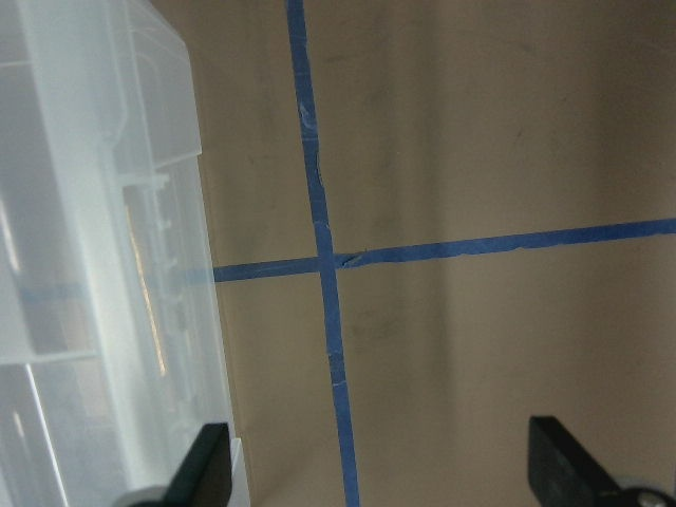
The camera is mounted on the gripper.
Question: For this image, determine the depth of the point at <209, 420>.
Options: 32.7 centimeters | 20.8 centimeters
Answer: 32.7 centimeters

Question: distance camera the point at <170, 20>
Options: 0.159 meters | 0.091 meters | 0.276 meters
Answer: 0.276 meters

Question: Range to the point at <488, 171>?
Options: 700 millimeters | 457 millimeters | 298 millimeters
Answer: 298 millimeters

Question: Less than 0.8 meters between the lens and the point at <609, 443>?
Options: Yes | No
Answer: Yes

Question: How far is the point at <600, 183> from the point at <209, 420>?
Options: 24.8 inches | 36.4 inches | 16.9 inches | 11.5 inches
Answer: 11.5 inches

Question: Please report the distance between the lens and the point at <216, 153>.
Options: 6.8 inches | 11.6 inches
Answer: 11.6 inches

